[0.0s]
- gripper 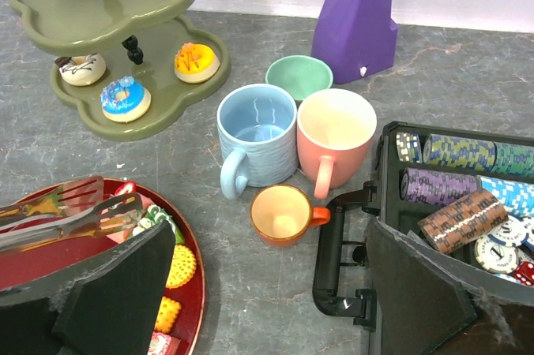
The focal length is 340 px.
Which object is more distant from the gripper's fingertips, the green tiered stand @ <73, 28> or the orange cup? the green tiered stand
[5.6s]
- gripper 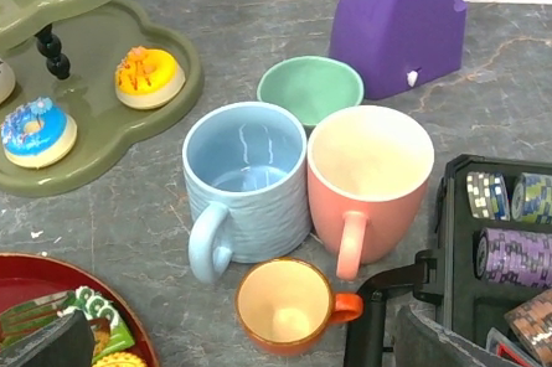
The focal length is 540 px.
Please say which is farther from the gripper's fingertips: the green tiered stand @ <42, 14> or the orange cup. the green tiered stand
